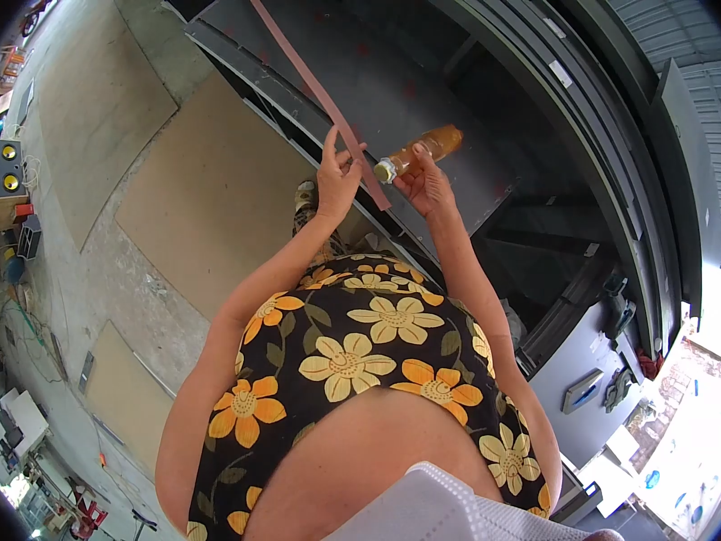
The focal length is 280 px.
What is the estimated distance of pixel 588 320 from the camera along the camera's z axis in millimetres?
519

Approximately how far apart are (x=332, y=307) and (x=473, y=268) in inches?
9.25

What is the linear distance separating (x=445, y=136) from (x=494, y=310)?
299 millimetres

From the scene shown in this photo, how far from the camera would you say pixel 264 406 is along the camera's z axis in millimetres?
180

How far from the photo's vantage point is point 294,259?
1.268 feet

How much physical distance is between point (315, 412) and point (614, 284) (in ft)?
2.301

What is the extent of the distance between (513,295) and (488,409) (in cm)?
144.8

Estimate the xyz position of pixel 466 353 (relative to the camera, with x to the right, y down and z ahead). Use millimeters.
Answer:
(98, 77, 237)

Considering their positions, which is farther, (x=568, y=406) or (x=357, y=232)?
(x=357, y=232)

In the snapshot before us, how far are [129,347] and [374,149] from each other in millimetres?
1686

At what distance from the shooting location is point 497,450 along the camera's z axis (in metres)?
0.167

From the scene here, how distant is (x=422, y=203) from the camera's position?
432mm

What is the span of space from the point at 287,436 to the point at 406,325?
147 mm

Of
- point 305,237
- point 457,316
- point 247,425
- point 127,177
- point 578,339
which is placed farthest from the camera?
point 127,177

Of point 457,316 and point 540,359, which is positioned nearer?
point 457,316

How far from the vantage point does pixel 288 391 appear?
0.190 metres

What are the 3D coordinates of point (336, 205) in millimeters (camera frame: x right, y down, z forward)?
(-36, -96, 404)

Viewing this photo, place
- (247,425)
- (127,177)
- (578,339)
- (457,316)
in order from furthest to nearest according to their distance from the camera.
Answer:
(127,177) > (578,339) > (457,316) > (247,425)

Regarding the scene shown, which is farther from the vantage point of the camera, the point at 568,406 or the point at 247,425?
the point at 568,406

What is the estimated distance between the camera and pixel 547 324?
582 mm

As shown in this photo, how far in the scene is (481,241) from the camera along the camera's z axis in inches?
56.89

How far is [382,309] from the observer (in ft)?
0.903

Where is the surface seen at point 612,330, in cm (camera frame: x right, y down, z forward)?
(65.9, 15.6, 49.0)
